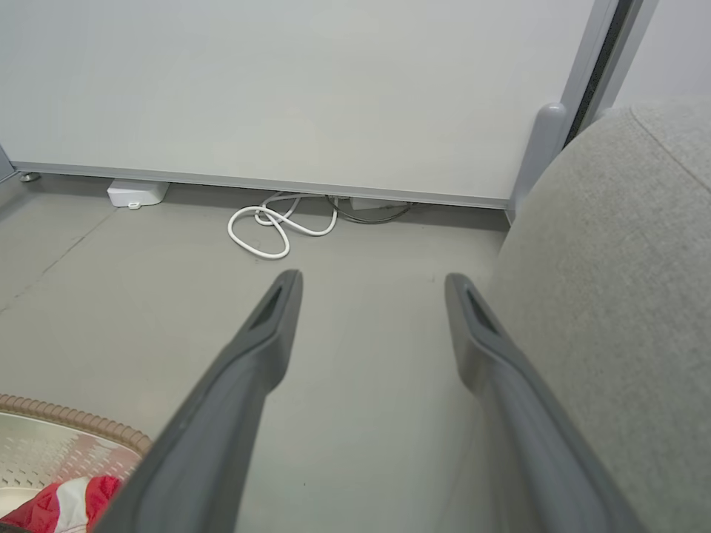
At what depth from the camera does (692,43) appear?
0.408 metres

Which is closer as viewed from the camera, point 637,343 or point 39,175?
point 637,343

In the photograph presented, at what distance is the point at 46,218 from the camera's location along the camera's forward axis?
2.245 feet

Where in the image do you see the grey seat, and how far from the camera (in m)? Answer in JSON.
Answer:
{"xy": [683, 296], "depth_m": 0.129}

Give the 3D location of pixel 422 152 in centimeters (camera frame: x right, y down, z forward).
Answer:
(10.5, -18.0, 56.8)

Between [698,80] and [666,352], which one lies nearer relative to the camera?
[666,352]

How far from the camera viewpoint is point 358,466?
14.85 inches

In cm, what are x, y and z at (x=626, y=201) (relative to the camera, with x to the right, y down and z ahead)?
(14.0, -3.4, 17.8)

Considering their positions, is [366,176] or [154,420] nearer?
[154,420]

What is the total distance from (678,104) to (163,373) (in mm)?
554

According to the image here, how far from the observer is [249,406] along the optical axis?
0.073m

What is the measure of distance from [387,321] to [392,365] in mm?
71

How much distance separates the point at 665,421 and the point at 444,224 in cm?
58.5

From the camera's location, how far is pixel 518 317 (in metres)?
0.264

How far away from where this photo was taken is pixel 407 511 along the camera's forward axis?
347 mm

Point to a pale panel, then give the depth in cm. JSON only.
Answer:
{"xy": [275, 89], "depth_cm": 53.2}

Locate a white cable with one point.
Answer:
[275,229]

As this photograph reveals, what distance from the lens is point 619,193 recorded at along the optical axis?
0.185 m

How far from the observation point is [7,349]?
47.7 centimetres

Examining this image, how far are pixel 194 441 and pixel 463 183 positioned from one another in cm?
59.6
